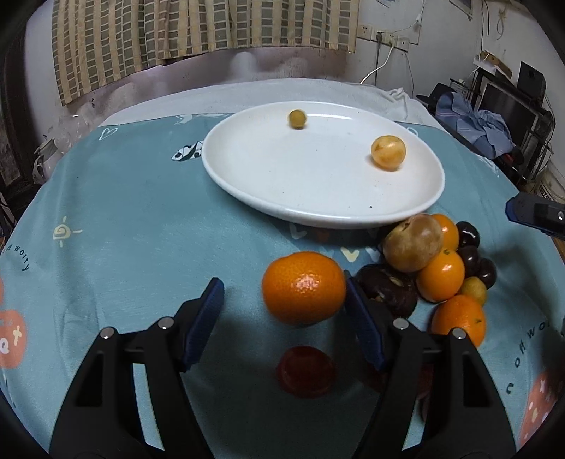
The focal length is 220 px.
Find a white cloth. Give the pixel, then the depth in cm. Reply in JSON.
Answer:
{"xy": [247, 95], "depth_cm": 41.4}

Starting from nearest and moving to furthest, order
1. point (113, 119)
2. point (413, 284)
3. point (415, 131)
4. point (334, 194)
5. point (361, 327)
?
point (361, 327)
point (413, 284)
point (334, 194)
point (415, 131)
point (113, 119)

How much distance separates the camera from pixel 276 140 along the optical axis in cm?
25.6

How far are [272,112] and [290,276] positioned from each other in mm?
258

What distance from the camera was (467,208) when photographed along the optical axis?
183mm

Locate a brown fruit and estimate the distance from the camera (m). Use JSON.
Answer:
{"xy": [412, 243], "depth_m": 0.106}

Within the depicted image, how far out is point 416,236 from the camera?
106mm

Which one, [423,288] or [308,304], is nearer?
[308,304]

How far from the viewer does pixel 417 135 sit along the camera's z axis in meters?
0.284

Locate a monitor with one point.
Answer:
[508,102]

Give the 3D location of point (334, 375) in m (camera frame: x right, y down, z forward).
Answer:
(0.026, 0.077, 0.088)

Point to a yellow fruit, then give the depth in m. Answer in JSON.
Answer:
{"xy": [388, 154], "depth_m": 0.197}

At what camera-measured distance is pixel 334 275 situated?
10.5cm

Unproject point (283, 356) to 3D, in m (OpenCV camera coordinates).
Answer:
(0.000, 0.069, 0.099)

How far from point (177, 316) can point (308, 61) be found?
111.9cm

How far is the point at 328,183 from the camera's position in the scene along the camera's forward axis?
0.199 metres

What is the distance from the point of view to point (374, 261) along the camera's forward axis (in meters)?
0.151

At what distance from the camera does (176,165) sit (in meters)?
0.226

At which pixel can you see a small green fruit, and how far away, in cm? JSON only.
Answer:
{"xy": [297, 119], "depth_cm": 26.8}

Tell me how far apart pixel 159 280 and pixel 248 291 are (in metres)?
0.066

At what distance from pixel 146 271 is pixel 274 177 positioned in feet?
0.462

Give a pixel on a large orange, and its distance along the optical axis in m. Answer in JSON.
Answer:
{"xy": [303, 288], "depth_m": 0.099}

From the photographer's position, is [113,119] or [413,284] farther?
[113,119]
